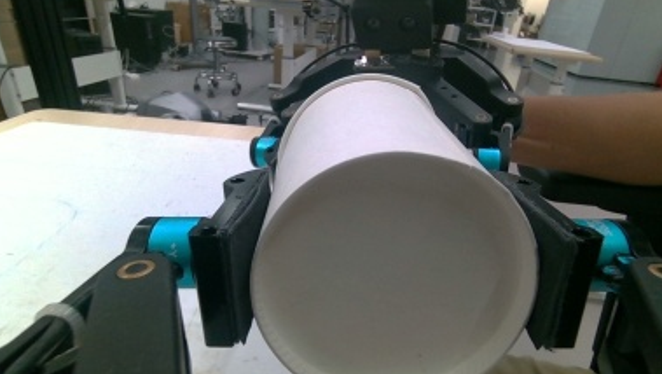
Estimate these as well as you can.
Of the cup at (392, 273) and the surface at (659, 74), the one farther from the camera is the surface at (659, 74).
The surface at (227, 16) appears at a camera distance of 15.9 feet.
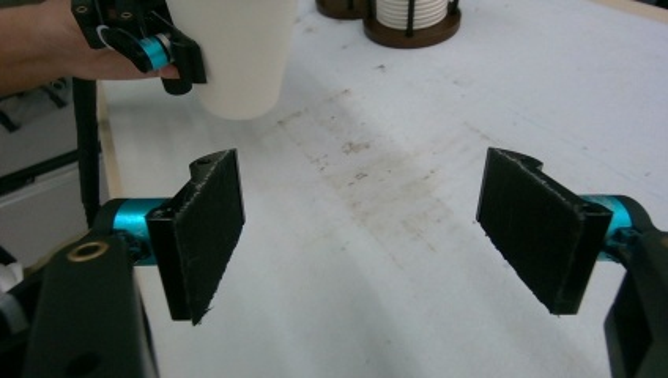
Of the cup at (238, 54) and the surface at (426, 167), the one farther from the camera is the surface at (426, 167).
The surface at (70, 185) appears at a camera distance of 3.7 feet.
